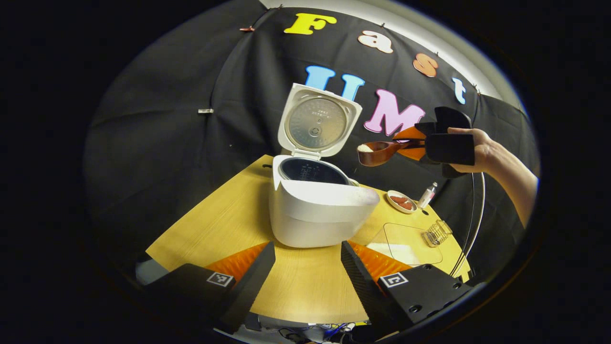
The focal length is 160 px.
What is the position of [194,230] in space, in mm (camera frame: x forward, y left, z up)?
(278, 270, -152)

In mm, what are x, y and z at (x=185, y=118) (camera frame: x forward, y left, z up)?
(552, 615, 332)

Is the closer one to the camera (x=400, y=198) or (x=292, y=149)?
(x=292, y=149)

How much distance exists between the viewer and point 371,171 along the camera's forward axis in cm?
87.6

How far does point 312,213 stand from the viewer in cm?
26.7

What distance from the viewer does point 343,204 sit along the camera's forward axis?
0.273m

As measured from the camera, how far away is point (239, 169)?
0.938 meters

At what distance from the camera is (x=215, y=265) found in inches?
3.34

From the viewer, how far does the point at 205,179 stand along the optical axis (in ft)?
2.848

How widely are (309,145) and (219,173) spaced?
27.97 inches

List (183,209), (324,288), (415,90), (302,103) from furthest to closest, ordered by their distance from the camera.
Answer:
1. (183,209)
2. (415,90)
3. (302,103)
4. (324,288)

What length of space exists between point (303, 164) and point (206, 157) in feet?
2.269

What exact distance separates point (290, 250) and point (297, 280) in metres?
0.091

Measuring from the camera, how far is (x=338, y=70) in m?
0.640

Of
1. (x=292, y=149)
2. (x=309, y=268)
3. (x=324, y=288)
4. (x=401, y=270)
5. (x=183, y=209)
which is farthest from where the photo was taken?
(x=183, y=209)

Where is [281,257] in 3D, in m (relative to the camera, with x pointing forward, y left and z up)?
(0.300, 0.054, -0.213)

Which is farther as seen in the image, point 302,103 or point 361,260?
point 302,103

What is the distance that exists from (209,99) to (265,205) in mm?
756

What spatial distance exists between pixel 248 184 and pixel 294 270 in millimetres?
385

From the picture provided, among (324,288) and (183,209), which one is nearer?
(324,288)

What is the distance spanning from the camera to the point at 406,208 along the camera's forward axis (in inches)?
26.05

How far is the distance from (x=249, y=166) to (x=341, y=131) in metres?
0.451

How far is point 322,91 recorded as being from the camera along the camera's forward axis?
15.00 inches
